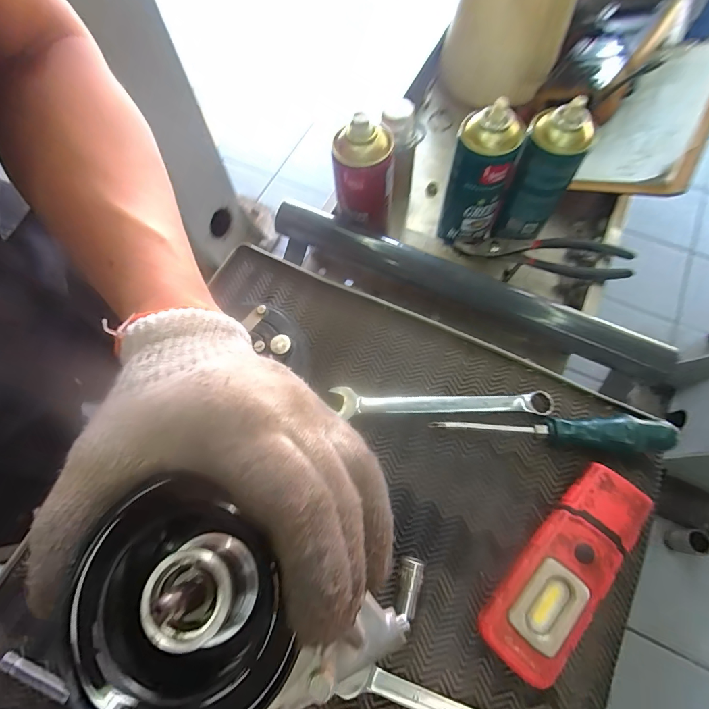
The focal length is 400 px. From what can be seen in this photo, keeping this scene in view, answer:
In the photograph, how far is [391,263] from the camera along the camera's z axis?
0.452 meters

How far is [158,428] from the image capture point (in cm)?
17.0

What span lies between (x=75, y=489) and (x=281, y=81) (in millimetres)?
1517

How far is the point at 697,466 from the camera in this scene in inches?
41.03

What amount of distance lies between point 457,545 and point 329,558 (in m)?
0.224

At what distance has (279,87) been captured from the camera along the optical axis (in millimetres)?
1354

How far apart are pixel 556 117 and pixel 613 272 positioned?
17.7 centimetres

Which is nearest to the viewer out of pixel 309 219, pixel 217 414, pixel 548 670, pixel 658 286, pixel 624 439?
pixel 217 414

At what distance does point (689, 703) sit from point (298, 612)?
4.293 feet

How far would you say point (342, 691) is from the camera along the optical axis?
0.289m

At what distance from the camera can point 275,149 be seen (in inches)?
59.11

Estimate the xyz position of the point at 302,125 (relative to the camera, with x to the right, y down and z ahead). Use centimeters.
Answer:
(-17.6, -78.0, 136.6)

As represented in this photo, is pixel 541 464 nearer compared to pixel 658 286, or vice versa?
pixel 541 464

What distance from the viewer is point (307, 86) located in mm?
1252

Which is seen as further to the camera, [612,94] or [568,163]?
[612,94]

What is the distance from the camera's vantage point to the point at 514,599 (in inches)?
11.26

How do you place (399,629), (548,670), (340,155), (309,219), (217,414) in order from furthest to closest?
(309,219) > (340,155) > (548,670) > (399,629) > (217,414)

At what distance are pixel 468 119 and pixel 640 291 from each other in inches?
50.09

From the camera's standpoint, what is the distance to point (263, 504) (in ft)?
0.481

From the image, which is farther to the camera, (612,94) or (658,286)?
(658,286)

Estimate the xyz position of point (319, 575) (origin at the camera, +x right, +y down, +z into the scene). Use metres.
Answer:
(-0.012, 0.076, 0.137)

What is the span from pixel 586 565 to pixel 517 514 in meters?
0.057

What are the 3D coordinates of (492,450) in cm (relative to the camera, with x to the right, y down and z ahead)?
(12.0, 8.4, 35.0)
